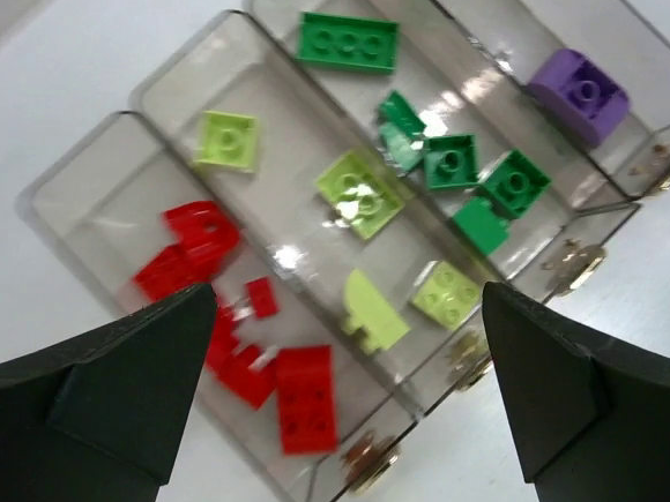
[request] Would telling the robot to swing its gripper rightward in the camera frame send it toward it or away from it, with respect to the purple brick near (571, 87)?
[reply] toward it
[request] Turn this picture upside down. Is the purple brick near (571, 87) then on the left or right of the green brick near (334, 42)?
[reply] left
